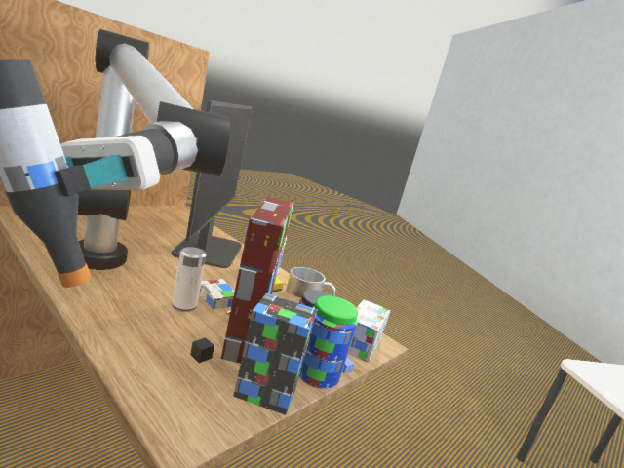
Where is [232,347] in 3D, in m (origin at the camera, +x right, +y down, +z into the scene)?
(-0.146, 0.208, 0.722)

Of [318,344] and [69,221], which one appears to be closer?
[69,221]

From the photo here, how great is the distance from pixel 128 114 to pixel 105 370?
581 millimetres

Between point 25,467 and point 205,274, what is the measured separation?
0.729 metres

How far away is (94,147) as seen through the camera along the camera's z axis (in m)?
0.461

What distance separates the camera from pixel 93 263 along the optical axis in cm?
92.0

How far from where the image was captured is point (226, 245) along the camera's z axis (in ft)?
4.124

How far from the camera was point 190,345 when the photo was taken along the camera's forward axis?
747 millimetres

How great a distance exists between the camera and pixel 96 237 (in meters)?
0.927

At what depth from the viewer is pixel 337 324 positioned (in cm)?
68.0

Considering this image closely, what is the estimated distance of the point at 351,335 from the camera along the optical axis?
70.0cm

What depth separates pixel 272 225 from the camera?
0.654 meters

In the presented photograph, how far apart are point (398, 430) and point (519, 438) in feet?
1.882

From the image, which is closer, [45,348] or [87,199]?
[87,199]

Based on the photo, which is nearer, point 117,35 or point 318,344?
point 318,344

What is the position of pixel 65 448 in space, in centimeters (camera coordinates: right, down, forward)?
(-72.2, 63.0, 115.5)

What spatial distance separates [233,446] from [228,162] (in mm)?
805
